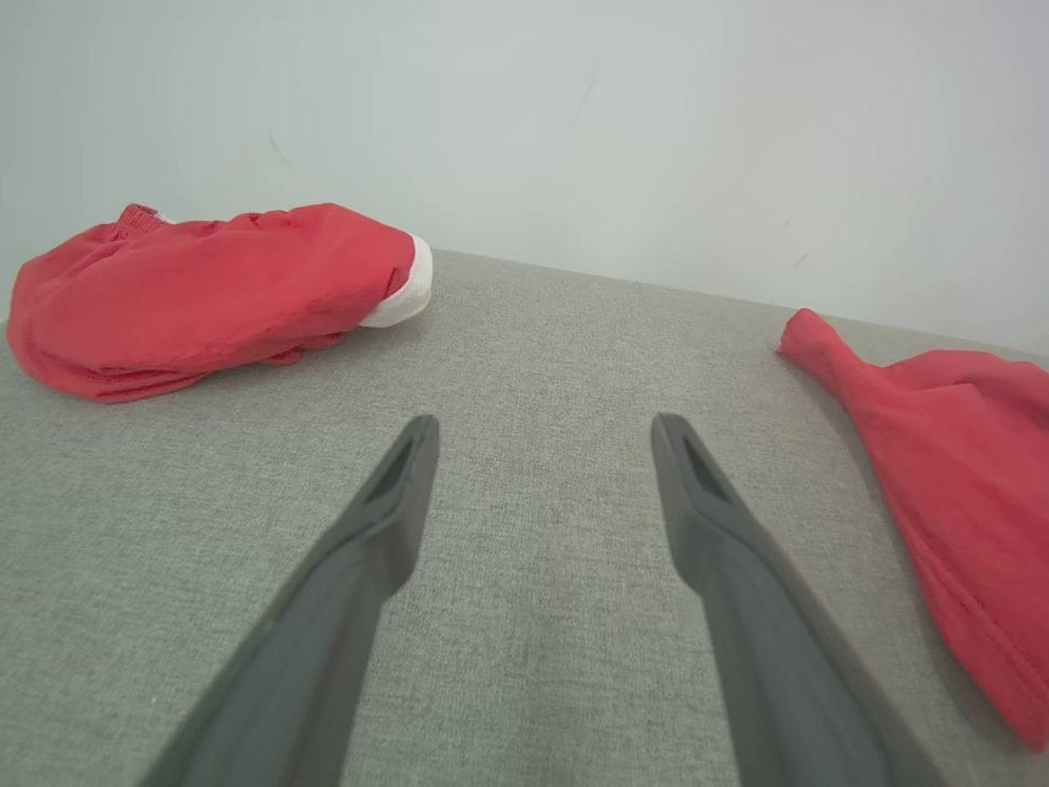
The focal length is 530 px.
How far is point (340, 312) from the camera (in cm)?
24.3
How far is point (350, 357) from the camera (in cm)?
27.3
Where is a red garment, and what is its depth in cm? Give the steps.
Pixel: (211, 296)
Edges: (7, 333), (411, 235)
Span in pixels = sqrt((411 - 7)^2 + (333 - 235)^2) = 416 px
Physical span ≈ 19.3 cm
Distance = focal length * physical span / span in pixels = 530 * 19.3 / 416 = 24.6 cm
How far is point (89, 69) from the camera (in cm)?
51.5
